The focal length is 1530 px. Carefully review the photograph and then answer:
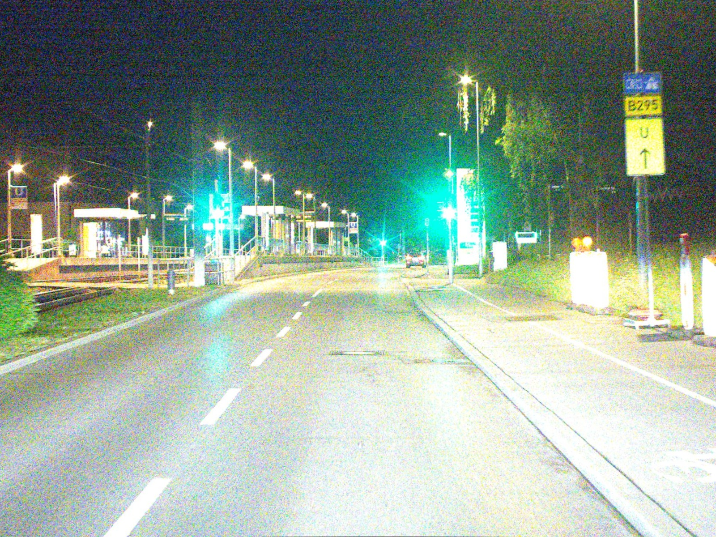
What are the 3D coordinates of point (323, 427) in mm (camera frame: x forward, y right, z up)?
(13168, -299, -1358)

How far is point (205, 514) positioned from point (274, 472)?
5.59ft

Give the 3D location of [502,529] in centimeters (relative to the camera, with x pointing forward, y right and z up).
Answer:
(853, 80, -144)

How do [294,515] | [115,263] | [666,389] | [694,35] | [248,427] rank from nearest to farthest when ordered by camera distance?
[294,515] → [248,427] → [666,389] → [694,35] → [115,263]

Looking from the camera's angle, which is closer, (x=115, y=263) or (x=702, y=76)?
(x=702, y=76)

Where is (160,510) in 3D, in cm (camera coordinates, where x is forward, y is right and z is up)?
(897, -115, -140)

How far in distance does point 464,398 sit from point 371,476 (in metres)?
5.42

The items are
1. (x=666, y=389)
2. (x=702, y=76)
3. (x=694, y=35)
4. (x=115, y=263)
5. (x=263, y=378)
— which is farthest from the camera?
(x=115, y=263)

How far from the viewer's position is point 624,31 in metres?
42.1

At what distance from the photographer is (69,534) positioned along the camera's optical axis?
27.2 ft

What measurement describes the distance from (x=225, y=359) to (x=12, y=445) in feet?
28.9

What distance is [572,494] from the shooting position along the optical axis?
9770 mm

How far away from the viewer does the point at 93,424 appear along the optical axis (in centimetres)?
1316

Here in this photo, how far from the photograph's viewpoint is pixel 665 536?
7.97 m

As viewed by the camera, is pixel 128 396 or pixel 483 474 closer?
pixel 483 474

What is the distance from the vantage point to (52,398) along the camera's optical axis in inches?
605

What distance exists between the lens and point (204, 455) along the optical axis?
11.4 m

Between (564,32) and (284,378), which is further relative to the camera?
(564,32)

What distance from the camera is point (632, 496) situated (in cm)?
913

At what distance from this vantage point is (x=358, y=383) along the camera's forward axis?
17.2 meters

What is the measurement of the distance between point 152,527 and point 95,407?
6058mm

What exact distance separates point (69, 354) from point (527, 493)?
472 inches

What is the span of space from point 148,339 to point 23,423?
11.6 m
